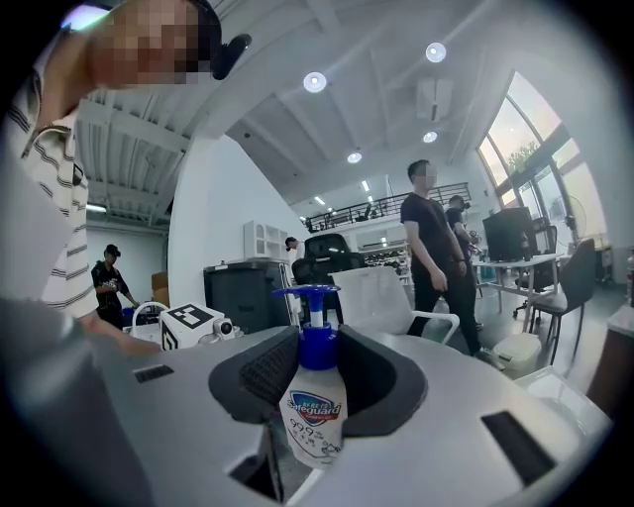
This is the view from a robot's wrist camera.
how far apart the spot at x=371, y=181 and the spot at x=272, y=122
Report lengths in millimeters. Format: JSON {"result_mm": 4244}
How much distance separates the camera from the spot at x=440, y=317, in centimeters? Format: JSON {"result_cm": 62.7}
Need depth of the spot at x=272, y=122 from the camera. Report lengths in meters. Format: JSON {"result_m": 3.789}
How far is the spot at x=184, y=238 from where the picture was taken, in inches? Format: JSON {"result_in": 35.6}
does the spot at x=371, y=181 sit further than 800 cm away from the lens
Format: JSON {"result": false}
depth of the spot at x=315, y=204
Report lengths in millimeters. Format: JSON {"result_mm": 6459}
